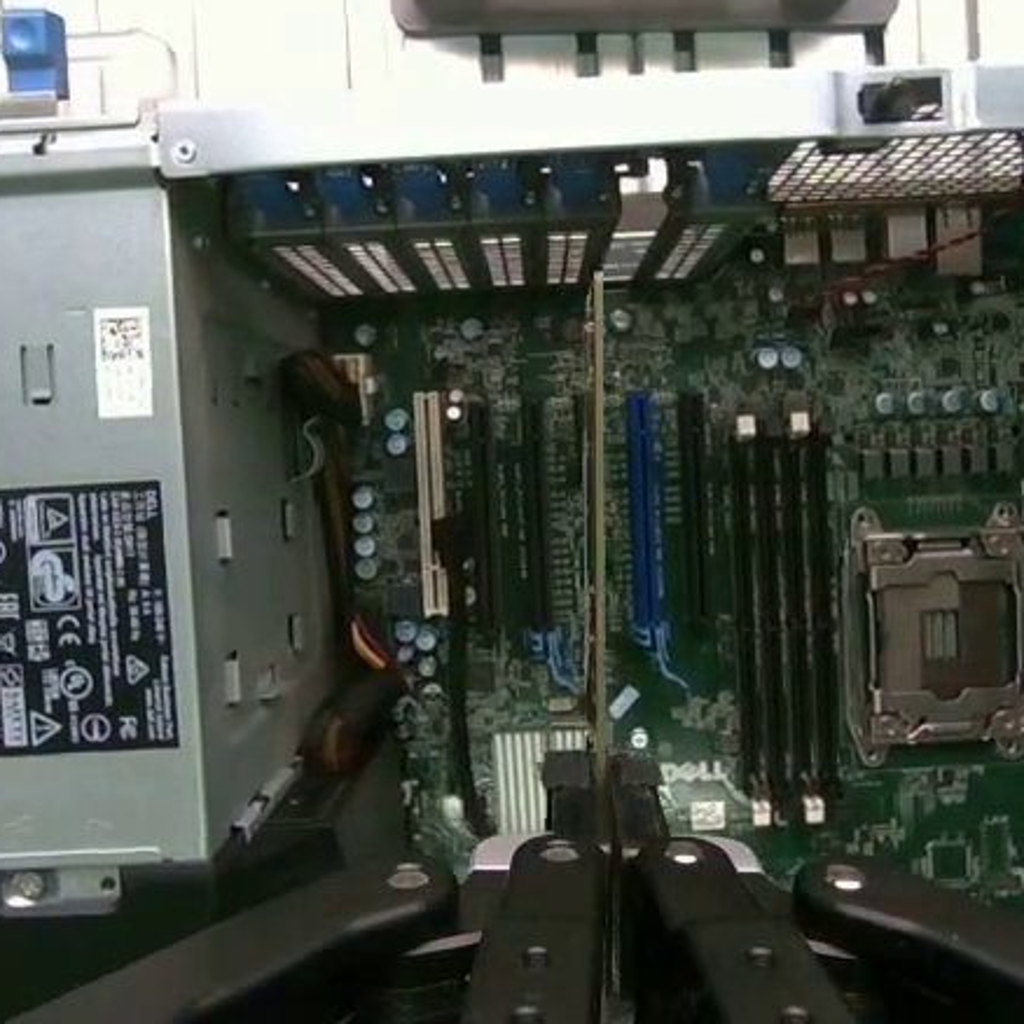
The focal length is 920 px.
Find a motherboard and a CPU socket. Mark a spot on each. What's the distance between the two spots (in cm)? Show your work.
Motherboard: pixel (866, 475), depth ≈ 35.7 cm
CPU socket: pixel (938, 609), depth ≈ 36.1 cm
Gap in the image plane ≈ 6.1 cm
Depth gap = 36.1 - 35.7 = 0.4 cm
Straight-line distance = sqrt(gap in the image plane^2 + depth gap^2) = sqrt(6.1^2 + 0.4^2) = 6.1 cm
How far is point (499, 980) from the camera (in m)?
0.078
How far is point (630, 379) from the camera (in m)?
0.362
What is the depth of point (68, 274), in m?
0.216
